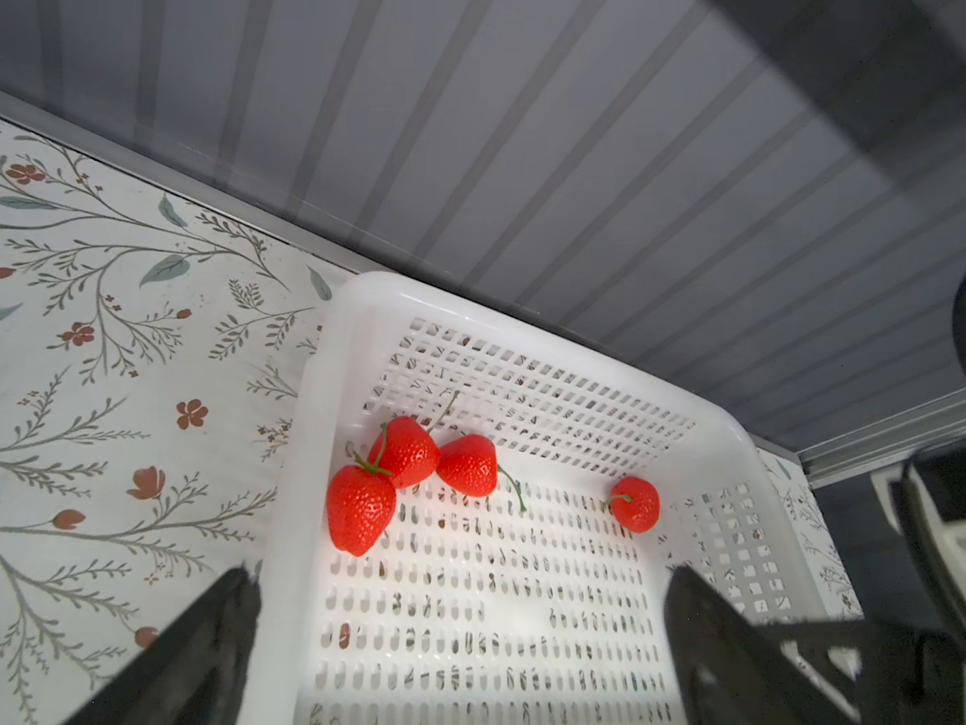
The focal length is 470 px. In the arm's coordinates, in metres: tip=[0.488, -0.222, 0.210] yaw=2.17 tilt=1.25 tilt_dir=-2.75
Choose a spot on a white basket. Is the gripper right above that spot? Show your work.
White basket: pixel (488, 631)
Where the gripper would land: (247, 687)
Error right in the image ≈ 0.134 m
Error up in the image ≈ 0.032 m
Image right, in the arm's axes = (cos(yaw), sin(yaw)) = (cos(2.17), sin(2.17)) = (-0.564, 0.826)
Image up, in the arm's axes = (-sin(yaw), cos(yaw)) = (-0.826, -0.564)
Move = error right × image right + error up × image up = 0.134 × (-0.564, 0.826) + 0.032 × (-0.826, -0.564) = (-0.102, 0.093) m
Target = tip + move = (0.488, -0.222) + (-0.102, 0.093) = (0.386, -0.129) m
Distance to move = √((-0.102)² + 0.093²) = 0.138 m
Lined up (within 0.02 m)? 0.138 ≥ 0.02, so no
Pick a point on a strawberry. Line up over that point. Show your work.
Strawberry: pixel (636, 503)
Where the gripper would land: (247, 687)
Error right in the image ≈ 0.263 m
Error up in the image ≈ 0.122 m
Image right, in the arm's axes = (cos(yaw), sin(yaw)) = (cos(2.17), sin(2.17)) = (-0.564, 0.826)
Image up, in the arm's axes = (-sin(yaw), cos(yaw)) = (-0.826, -0.564)
Move = error right × image right + error up × image up = 0.263 × (-0.564, 0.826) + 0.122 × (-0.826, -0.564) = (-0.249, 0.148) m
Target = tip + move = (0.488, -0.222) + (-0.249, 0.148) = (0.239, -0.074) m
Distance to move = √((-0.249)² + 0.148²) = 0.290 m
Lined up before moving (within 0.02 m)? 0.290 ≥ 0.02, so no
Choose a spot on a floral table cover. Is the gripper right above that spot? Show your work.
Floral table cover: pixel (56, 338)
Where the gripper would land: (247, 687)
Error right in the image ≈ -0.137 m
Error up in the image ≈ 0.134 m
Image right, in the arm's axes = (cos(yaw), sin(yaw)) = (cos(2.17), sin(2.17)) = (-0.564, 0.826)
Image up, in the arm's axes = (-sin(yaw), cos(yaw)) = (-0.826, -0.564)
Move = error right × image right + error up × image up = -0.137 × (-0.564, 0.826) + 0.134 × (-0.826, -0.564) = (-0.033, -0.189) m
Target = tip + move = (0.488, -0.222) + (-0.033, -0.189) = (0.455, -0.411) m
Distance to move = √((-0.033)² + (-0.189)²) = 0.192 m
Lined up (within 0.02 m)? 0.192 ≥ 0.02, so no
